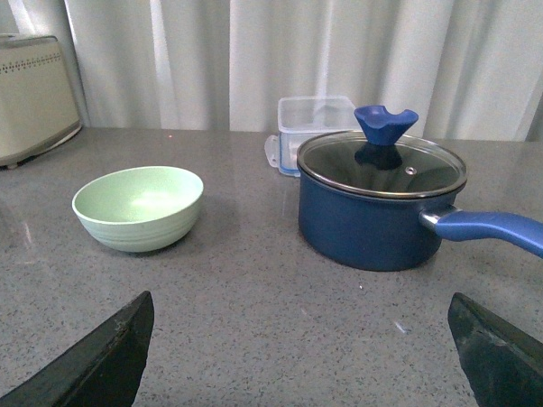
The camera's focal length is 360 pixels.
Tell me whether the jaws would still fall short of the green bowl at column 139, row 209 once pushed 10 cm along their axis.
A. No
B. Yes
B.
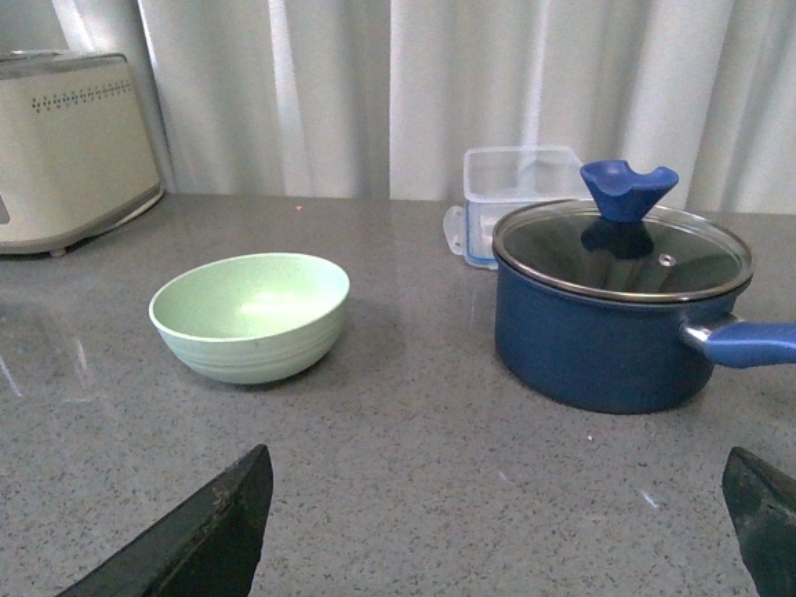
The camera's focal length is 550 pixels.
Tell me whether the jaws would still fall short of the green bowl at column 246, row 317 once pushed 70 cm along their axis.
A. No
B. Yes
A.
